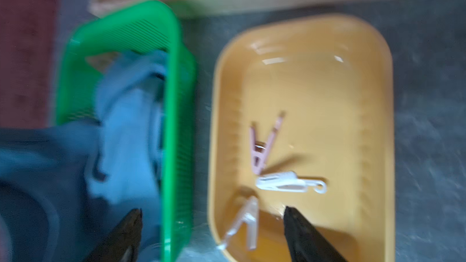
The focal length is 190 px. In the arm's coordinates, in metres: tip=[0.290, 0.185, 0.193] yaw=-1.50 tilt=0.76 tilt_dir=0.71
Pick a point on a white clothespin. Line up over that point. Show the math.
White clothespin: at (284, 180)
Going straight down, the gripper lands at: (280, 169)
Gap right in the image ≈ 0.005 m
Gap up in the image ≈ -0.011 m
Image right, in the arm's axes = (cos(yaw), sin(yaw)) = (cos(-1.50), sin(-1.50)) = (0.071, -0.997)
Image up, in the arm's axes = (-sin(yaw), cos(yaw)) = (0.997, 0.071)
Move = gap right · image right + gap up · image up = 0.005 · (0.071, -0.997) + (-0.011) · (0.997, 0.071) = (-0.011, -0.006) m
Goal = tip + move = (0.290, 0.185) + (-0.011, -0.006) = (0.279, 0.179) m
Distance to move = √((-0.011)² + (-0.006)²) = 0.013 m
Lined up already (within 0.02 m)? 0.013 < 0.02, so yes
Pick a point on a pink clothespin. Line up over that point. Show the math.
Pink clothespin: at (259, 152)
Going straight down, the gripper lands at: (280, 169)
Gap right in the image ≈ -0.025 m
Gap up in the image ≈ 0.020 m
Image right, in the arm's axes = (cos(yaw), sin(yaw)) = (cos(-1.50), sin(-1.50)) = (0.071, -0.997)
Image up, in the arm's axes = (-sin(yaw), cos(yaw)) = (0.997, 0.071)
Move = gap right · image right + gap up · image up = -0.025 · (0.071, -0.997) + 0.020 · (0.997, 0.071) = (0.018, 0.026) m
Goal = tip + move = (0.290, 0.185) + (0.018, 0.026) = (0.308, 0.211) m
Distance to move = √(0.018² + 0.026²) = 0.032 m
Lined up already (within 0.02 m)? 0.032 ≥ 0.02, so no
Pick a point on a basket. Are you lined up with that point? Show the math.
Basket: at (141, 29)
Going straight down, the gripper lands at: (280, 169)
Gap right in the image ≈ -0.189 m
Gap up in the image ≈ 0.192 m
Image right, in the arm's axes = (cos(yaw), sin(yaw)) = (cos(-1.50), sin(-1.50)) = (0.071, -0.997)
Image up, in the arm's axes = (-sin(yaw), cos(yaw)) = (0.997, 0.071)
Move = gap right · image right + gap up · image up = -0.189 · (0.071, -0.997) + 0.192 · (0.997, 0.071) = (0.178, 0.202) m
Goal = tip + move = (0.290, 0.185) + (0.178, 0.202) = (0.468, 0.387) m
Distance to move = √(0.178² + 0.202²) = 0.269 m
Lined up (within 0.02 m)? 0.269 ≥ 0.02, so no
